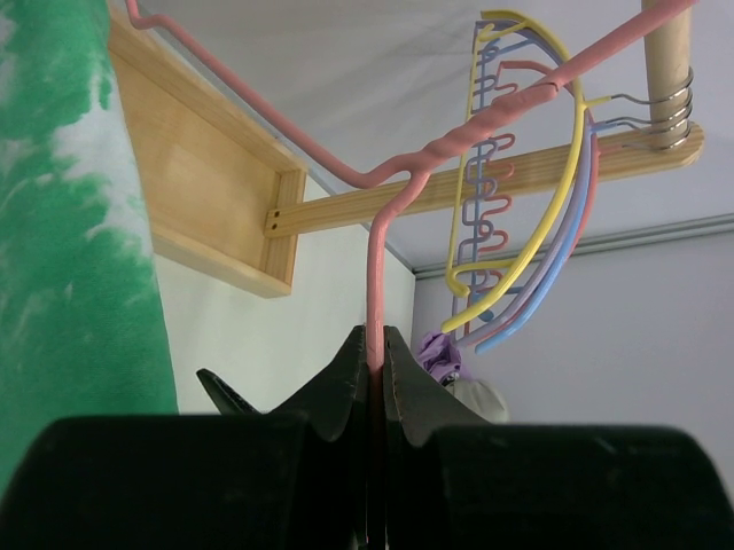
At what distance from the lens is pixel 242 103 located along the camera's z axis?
0.746m

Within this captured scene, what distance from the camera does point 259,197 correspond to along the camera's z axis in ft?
2.379

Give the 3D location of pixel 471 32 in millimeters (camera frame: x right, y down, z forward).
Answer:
(134, -329, 600)

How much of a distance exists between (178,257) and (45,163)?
1.353ft

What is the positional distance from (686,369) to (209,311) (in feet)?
2.854

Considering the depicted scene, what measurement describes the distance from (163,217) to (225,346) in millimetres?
195

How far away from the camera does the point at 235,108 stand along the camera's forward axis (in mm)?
648

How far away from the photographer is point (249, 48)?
65.8cm

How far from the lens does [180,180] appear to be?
23.67 inches

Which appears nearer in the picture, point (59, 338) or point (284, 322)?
point (59, 338)

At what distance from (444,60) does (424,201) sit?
0.758 ft

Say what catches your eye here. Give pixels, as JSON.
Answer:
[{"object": "thin pink hanger", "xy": [376, 269]}]

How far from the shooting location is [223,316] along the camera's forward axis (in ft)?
2.087

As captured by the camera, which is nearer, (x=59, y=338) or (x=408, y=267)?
(x=59, y=338)

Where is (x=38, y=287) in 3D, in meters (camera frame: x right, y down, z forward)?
(-0.125, 0.004, 0.165)

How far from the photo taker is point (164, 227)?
521mm

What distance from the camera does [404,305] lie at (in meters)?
1.130

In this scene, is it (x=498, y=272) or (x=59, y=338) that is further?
(x=498, y=272)
